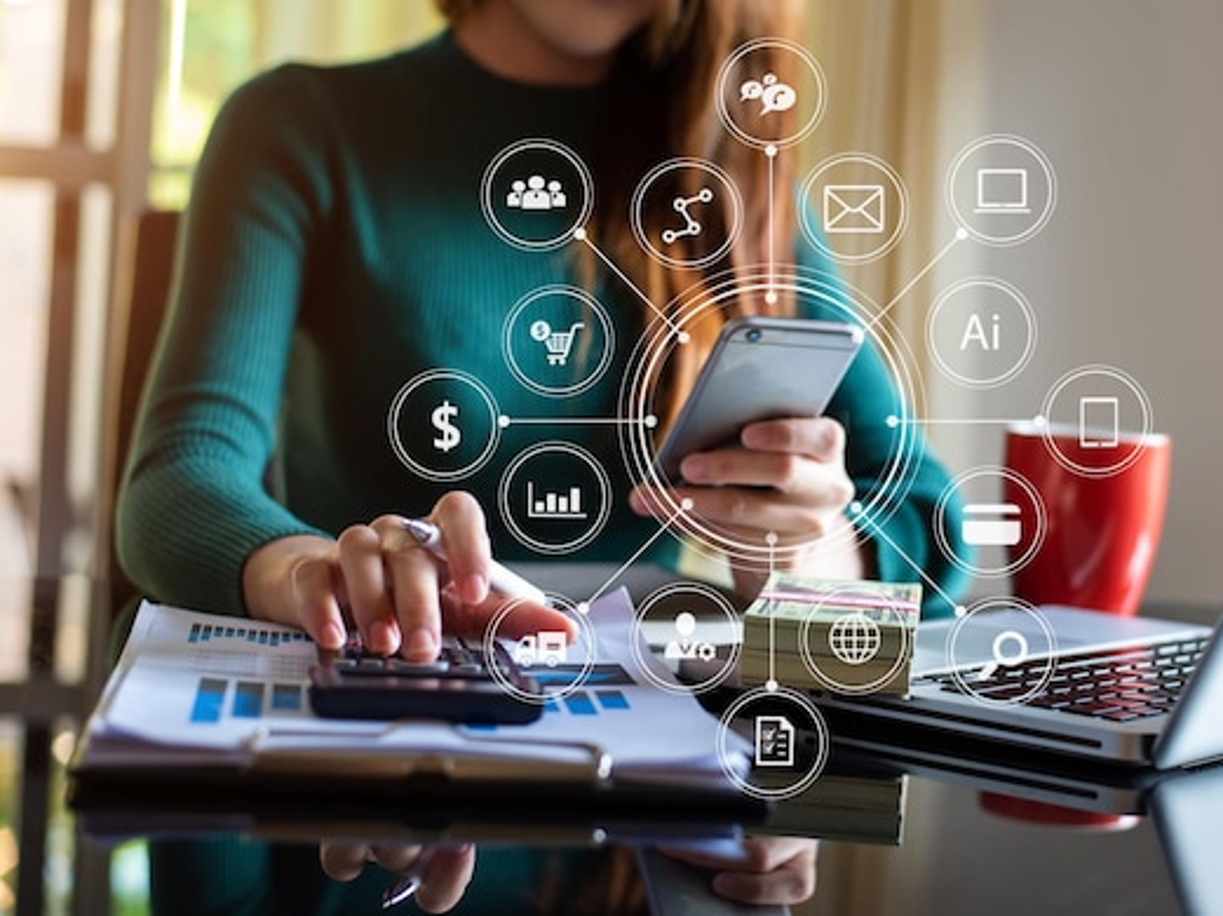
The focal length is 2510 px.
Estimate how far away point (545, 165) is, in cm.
135.8
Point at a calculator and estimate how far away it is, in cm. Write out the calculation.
Pixel: (423, 687)
Edges: (311, 682), (541, 691)
Apparent size = sqrt((541 - 311)^2 + (691 - 682)^2) = 230 px
Real size ≈ 10.1 cm
Distance = focal length * real size / apparent size = 2510 * 10.1 / 230 = 110.2 cm
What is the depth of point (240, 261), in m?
1.817
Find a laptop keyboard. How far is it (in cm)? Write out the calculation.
Pixel: (1095, 682)
Edges: (944, 689), (1193, 670)
Apparent size = sqrt((1193 - 944)^2 + (689 - 670)^2) = 250 px
Real size ≈ 12.4 cm
Distance = focal length * real size / apparent size = 2510 * 12.4 / 250 = 124.5 cm
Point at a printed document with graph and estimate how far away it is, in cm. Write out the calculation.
Pixel: (275, 717)
Edges: (102, 698), (717, 731)
Apparent size = sqrt((717 - 102)^2 + (731 - 698)^2) = 616 px
Real size ≈ 26.5 cm
Distance = focal length * real size / apparent size = 2510 * 26.5 / 616 = 108.0 cm
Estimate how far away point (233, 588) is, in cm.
145.0
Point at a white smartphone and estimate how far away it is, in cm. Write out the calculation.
Pixel: (759, 381)
Edges: (656, 459), (850, 325)
Apparent size = sqrt((850 - 656)^2 + (459 - 325)^2) = 236 px
Real size ≈ 11.6 cm
Distance = focal length * real size / apparent size = 2510 * 11.6 / 236 = 123.4 cm
